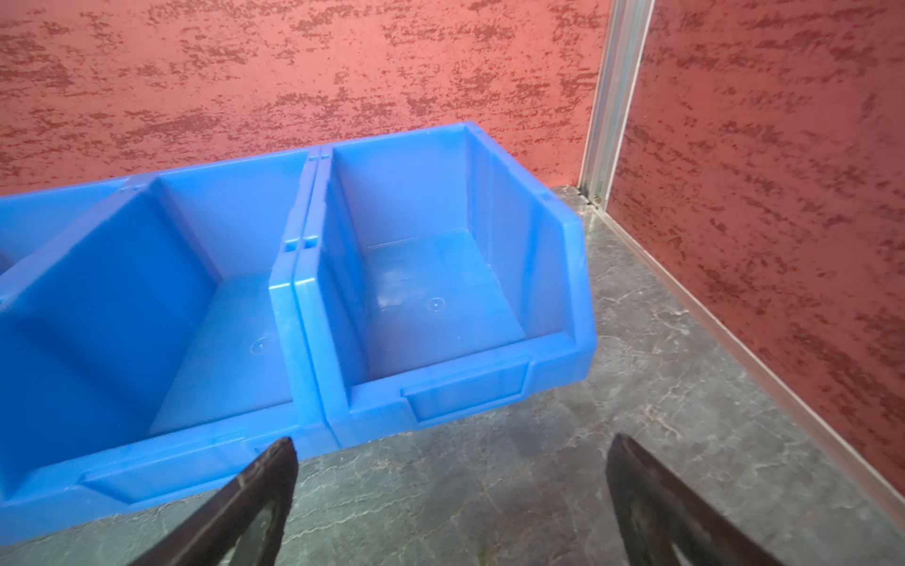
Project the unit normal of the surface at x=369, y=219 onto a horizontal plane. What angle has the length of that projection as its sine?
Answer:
89°
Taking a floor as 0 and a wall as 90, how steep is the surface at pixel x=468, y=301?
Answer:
0°
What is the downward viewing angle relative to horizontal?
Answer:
41°
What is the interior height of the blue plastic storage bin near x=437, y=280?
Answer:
0.110 metres
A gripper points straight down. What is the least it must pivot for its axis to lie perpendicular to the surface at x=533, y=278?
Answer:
89°
